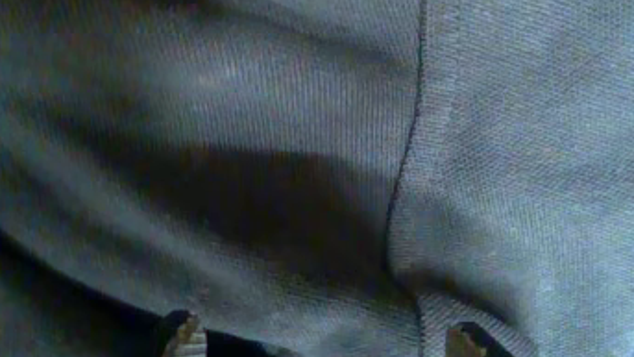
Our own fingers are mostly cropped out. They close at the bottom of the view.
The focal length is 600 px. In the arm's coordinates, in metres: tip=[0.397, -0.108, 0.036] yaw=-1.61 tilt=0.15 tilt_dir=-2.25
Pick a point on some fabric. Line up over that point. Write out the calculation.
Fabric: pixel (350, 73)
Spot straight below the gripper: (310, 242)
Gap right in the picture ≈ 0.008 m
Gap up in the picture ≈ 0.032 m
Picture right, in the arm's axes = (cos(yaw), sin(yaw)) = (cos(-1.61), sin(-1.61)) = (-0.039, -0.999)
Picture up, in the arm's axes = (-sin(yaw), cos(yaw)) = (0.999, -0.039)
Move = gap right × picture right + gap up × picture up = 0.008 × (-0.039, -0.999) + 0.032 × (0.999, -0.039) = (0.032, -0.009) m
New position = tip + move = (0.397, -0.108) + (0.032, -0.009) = (0.429, -0.117) m
Distance to move = √(0.032² + (-0.009)²) = 0.033 m
Already lined up (within 0.02 m)? 0.033 ≥ 0.02, so no
